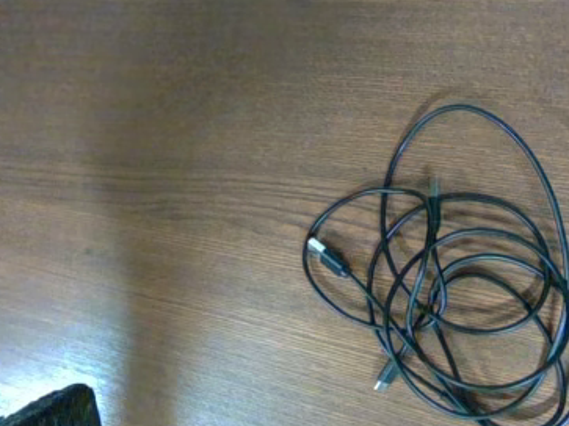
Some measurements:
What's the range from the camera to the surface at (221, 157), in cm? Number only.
38.5
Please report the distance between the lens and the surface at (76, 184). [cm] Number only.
44.4
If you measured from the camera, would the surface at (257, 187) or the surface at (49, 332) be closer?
surface at (257, 187)
